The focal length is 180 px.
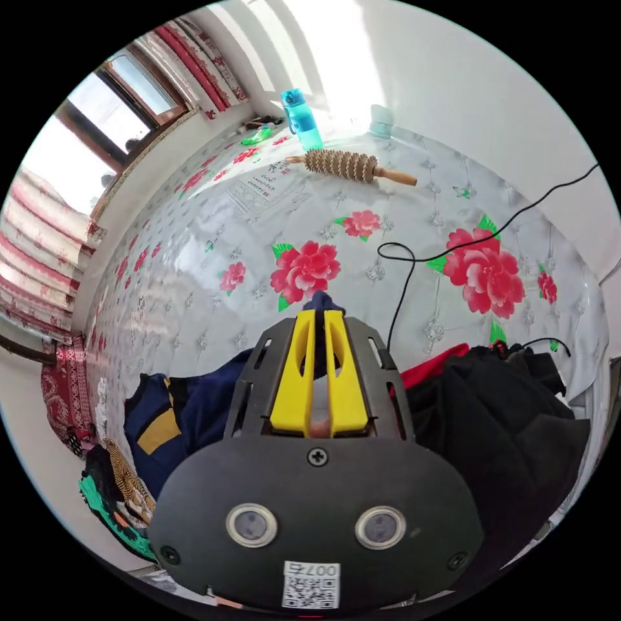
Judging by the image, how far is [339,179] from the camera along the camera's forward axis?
0.391 metres

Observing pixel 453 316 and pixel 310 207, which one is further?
pixel 310 207

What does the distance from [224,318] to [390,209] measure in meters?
0.428

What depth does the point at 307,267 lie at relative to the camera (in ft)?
1.131

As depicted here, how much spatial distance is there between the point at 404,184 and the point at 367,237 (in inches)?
6.52

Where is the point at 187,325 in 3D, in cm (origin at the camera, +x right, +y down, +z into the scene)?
(-31.9, 1.7, 40.3)

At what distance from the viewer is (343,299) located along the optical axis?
309 mm

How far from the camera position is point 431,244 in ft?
0.930

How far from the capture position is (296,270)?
0.351 meters

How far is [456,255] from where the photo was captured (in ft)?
0.865

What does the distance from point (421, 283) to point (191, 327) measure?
0.510 metres

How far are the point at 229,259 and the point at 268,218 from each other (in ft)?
0.466

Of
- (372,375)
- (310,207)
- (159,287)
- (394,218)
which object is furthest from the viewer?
(159,287)

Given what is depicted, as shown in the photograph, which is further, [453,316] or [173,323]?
[173,323]

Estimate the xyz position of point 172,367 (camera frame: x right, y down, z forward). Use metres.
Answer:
(-0.368, 0.128, 0.388)

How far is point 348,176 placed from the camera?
13.98 inches

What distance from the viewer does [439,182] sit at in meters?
0.306

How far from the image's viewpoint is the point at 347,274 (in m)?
0.318

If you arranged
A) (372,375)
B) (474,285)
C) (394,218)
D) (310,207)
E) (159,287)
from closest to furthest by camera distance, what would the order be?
(372,375)
(474,285)
(394,218)
(310,207)
(159,287)

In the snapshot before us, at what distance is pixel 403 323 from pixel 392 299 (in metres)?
0.045

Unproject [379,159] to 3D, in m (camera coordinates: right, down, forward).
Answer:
(0.191, -0.451, 0.379)

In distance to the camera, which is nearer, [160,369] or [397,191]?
[397,191]

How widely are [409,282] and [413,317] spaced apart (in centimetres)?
6.1
